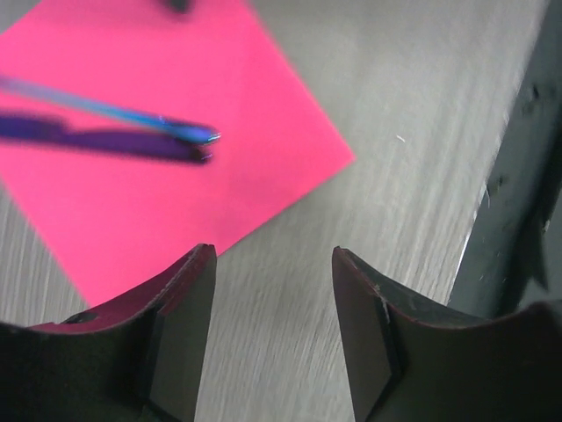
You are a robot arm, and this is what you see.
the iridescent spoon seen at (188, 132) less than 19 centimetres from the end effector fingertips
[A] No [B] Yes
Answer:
[B] Yes
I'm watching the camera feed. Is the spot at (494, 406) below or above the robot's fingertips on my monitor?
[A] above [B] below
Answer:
[B] below
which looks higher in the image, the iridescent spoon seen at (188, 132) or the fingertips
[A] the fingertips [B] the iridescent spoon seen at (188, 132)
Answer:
[B] the iridescent spoon seen at (188, 132)
